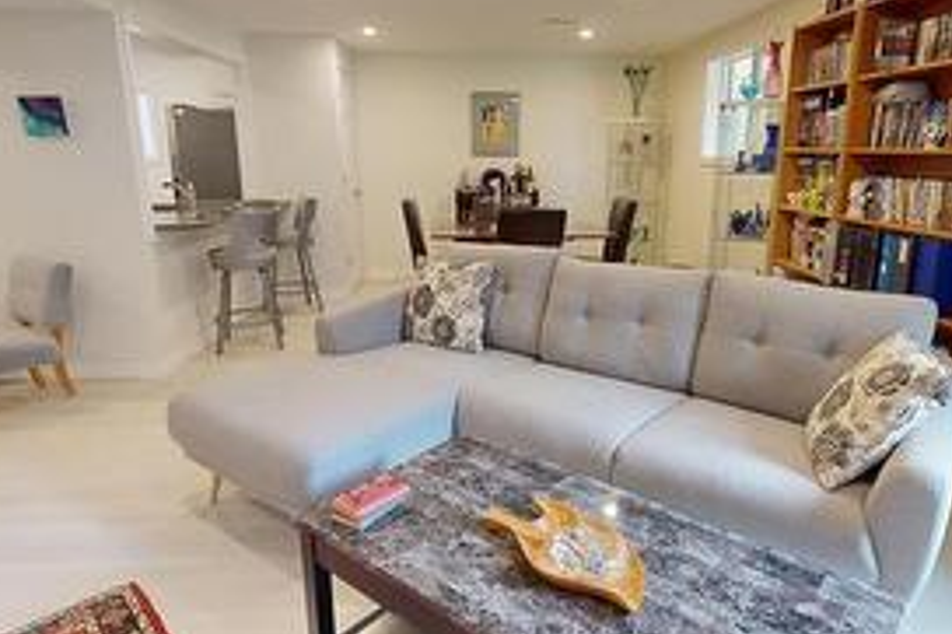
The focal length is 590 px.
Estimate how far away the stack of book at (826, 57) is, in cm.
296.9
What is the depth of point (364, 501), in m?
1.369
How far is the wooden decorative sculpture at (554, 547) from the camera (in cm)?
119.4
